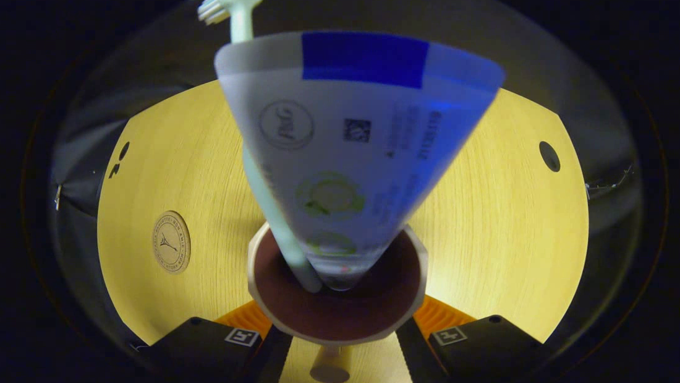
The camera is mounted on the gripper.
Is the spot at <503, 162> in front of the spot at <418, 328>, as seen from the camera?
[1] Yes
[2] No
2
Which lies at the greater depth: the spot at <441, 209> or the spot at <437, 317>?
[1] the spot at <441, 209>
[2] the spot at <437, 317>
1
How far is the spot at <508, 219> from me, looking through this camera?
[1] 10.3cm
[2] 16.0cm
2
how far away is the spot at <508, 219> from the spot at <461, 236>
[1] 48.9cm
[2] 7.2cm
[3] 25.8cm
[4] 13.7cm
2
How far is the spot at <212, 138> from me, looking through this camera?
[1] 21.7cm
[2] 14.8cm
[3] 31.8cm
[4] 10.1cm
1
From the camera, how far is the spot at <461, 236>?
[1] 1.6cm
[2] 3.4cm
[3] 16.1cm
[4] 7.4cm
3
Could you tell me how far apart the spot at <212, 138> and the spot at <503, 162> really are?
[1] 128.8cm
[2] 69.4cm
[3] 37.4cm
3
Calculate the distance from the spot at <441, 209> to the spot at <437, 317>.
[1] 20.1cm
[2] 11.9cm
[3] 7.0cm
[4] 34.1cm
2
